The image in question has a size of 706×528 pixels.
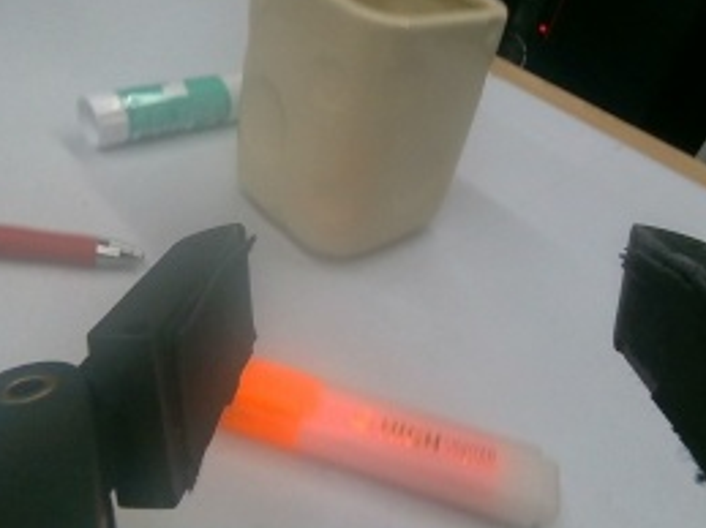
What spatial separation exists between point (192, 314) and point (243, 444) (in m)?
0.12

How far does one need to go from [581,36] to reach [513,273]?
1.68 m

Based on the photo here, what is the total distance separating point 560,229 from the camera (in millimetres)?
317

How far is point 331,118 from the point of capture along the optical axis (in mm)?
212

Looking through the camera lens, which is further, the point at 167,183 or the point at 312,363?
the point at 167,183

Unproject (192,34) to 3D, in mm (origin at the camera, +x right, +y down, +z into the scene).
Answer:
(-112, -162, 418)

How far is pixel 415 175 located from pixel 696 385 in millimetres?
173

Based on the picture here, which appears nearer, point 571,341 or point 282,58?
point 282,58

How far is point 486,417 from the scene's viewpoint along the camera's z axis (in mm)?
211

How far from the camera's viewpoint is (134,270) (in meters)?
0.23

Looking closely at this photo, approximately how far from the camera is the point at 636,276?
0.09 m

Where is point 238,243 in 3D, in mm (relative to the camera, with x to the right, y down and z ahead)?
(-18, -3, 94)

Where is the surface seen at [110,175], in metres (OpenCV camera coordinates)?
(-0.110, -0.041, 0.277)

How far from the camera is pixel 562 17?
1.76 m

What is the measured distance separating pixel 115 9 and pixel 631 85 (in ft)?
4.88

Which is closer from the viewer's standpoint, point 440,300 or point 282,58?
point 282,58

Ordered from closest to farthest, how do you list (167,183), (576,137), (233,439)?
(233,439) < (167,183) < (576,137)

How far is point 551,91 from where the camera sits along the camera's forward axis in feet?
1.74

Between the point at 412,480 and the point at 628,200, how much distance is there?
0.850 ft

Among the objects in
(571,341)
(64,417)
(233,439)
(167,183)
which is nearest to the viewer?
(64,417)

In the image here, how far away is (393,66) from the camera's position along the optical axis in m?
0.20

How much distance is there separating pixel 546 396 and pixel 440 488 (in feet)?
0.23

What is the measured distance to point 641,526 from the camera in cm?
18.8
